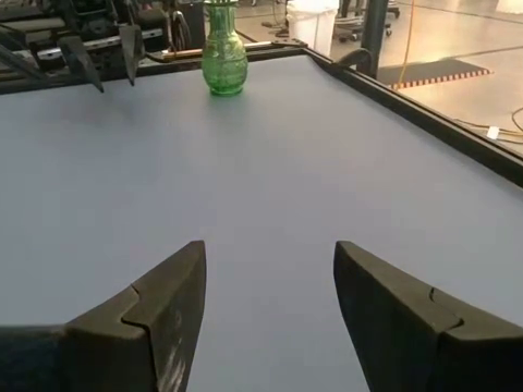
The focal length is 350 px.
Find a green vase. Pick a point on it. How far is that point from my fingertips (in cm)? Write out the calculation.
Where the fingertips would meet: at (274, 256), depth ≈ 10.9 cm
Green vase: at (226, 64), depth ≈ 53.0 cm
Forward = object depth − fingertip depth = 53.0 − 10.9 = 42.1 cm
Right of the fingertips ≈ -3.2 cm
Down from the fingertips ≈ -21.9 cm
Straight-line distance = √(forward² + right² + down²) = √(42.1² + (-3.2)² + (-21.9)²) = 47.6 cm
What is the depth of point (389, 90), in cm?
48.8
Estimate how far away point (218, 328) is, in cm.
21.5
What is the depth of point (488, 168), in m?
0.344
